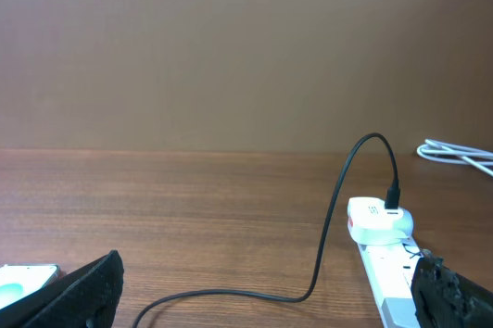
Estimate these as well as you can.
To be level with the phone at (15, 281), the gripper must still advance 15.8cm.
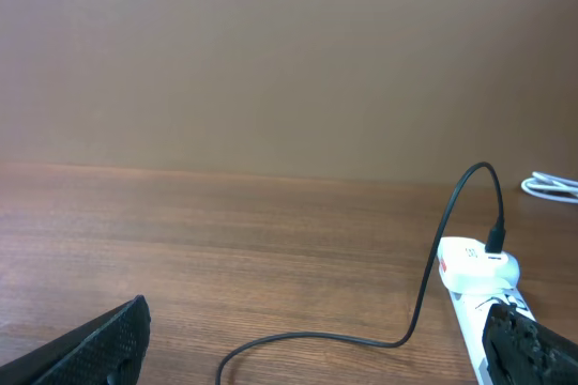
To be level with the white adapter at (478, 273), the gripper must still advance 19.5cm.
